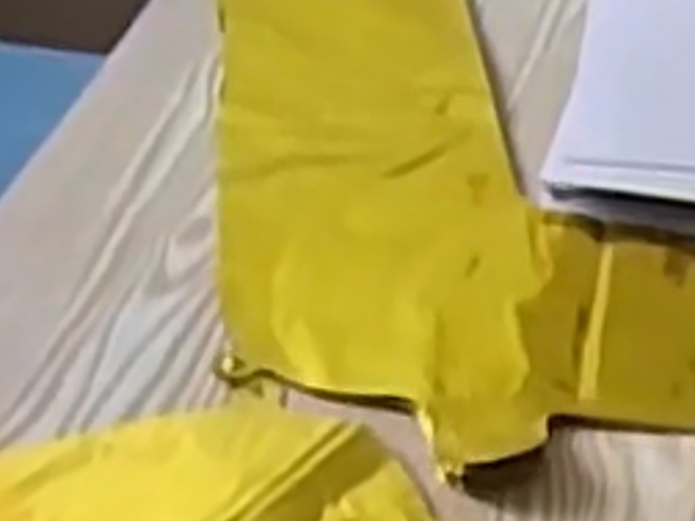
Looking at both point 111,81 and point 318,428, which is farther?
point 111,81

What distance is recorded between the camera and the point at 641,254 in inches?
26.64

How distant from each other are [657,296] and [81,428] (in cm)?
23.0

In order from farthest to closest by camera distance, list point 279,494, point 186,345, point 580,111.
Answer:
point 580,111
point 186,345
point 279,494

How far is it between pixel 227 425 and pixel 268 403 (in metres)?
0.018

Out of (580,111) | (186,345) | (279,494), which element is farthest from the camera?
(580,111)

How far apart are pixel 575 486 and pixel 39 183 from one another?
0.293 metres

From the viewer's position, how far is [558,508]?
570 mm

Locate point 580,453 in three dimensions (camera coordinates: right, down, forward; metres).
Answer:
(0.084, 0.070, 0.589)

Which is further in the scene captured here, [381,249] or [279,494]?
[381,249]

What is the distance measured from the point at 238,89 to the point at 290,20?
66mm

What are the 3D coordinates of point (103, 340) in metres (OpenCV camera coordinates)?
(-0.095, 0.031, 0.656)

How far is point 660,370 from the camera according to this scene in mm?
620

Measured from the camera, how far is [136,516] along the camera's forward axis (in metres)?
0.575

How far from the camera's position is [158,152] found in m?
0.757

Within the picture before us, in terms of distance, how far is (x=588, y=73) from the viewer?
2.476 ft

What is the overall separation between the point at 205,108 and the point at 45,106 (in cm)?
11.7

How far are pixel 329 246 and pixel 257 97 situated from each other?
122 millimetres

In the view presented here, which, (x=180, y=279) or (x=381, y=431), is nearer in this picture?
(x=381, y=431)

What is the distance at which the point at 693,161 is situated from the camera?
71.1cm

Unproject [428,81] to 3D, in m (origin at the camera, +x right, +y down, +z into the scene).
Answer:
(0.039, -0.086, 0.791)

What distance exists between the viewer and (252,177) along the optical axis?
0.732m

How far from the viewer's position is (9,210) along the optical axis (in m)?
0.728
